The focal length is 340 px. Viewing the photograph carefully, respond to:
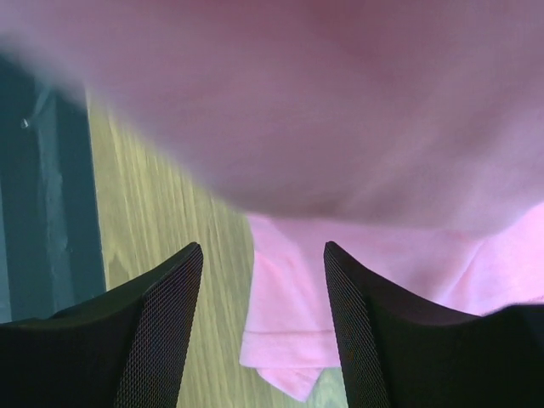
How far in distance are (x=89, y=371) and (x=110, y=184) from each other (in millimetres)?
263

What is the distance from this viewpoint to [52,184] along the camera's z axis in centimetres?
31.9

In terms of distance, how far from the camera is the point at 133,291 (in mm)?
91

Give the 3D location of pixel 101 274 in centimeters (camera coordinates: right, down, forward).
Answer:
(-15.3, 6.0, 29.7)

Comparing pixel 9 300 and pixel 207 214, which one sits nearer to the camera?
pixel 207 214

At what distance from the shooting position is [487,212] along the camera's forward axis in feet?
0.628

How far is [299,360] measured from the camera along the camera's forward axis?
23.4 cm

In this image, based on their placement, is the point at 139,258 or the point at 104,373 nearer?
the point at 104,373

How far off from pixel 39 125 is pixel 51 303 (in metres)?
0.174

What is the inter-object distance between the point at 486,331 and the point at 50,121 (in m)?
0.382

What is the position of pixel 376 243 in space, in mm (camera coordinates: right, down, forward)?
(67, 24, 219)

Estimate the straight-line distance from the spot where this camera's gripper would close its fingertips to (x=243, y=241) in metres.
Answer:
0.104

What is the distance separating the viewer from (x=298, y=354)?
0.770ft

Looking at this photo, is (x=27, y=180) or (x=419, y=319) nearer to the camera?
(x=419, y=319)

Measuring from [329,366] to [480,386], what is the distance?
0.204 metres

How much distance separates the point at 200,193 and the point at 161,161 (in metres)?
0.046

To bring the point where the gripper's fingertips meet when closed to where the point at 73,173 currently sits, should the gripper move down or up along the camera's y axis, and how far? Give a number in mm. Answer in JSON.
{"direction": "up", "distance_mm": 50}

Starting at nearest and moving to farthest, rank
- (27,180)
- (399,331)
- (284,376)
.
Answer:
(399,331) < (284,376) < (27,180)

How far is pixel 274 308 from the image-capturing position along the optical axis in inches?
9.50

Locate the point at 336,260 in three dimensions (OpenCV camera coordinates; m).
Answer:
(0.023, 0.020, 0.123)

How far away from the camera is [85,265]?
304 millimetres

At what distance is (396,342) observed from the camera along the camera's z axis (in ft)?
0.205

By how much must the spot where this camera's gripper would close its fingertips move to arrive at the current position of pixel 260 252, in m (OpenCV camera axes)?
(-0.004, 0.015, 0.097)

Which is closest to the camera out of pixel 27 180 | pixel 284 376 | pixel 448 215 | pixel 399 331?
pixel 399 331

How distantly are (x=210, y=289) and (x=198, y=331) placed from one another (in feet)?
0.117

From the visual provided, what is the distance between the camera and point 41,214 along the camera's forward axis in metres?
0.323

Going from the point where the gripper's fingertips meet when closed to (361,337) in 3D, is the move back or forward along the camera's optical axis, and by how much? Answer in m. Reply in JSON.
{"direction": "back", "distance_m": 0.061}
